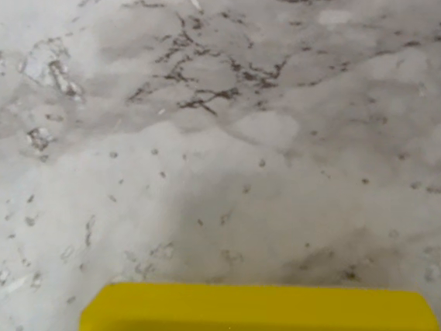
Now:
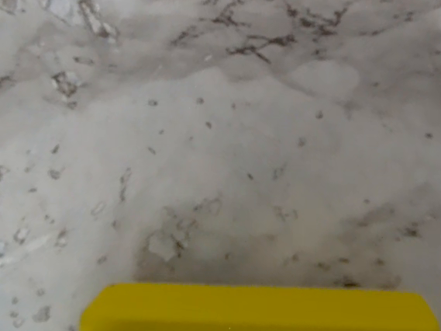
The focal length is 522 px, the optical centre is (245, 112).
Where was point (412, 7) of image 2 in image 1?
[347, 57]
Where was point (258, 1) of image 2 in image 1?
[205, 57]
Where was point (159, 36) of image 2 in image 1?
[118, 93]
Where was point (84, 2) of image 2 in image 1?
[54, 64]
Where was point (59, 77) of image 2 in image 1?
[33, 133]
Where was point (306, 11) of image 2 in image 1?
[249, 65]
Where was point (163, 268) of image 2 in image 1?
hidden
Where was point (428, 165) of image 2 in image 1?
[365, 210]
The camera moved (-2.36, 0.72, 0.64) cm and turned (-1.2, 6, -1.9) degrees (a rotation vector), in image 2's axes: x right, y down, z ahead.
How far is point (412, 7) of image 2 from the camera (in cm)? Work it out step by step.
In image 1: (347, 57)
Lens distortion: small, but non-square pixels can throw off triangulation
Depth by eye: about 10.6 cm
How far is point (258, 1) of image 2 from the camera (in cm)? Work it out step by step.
In image 1: (205, 57)
Lens distortion: small, but non-square pixels can throw off triangulation
Depth by eye: about 11.0 cm
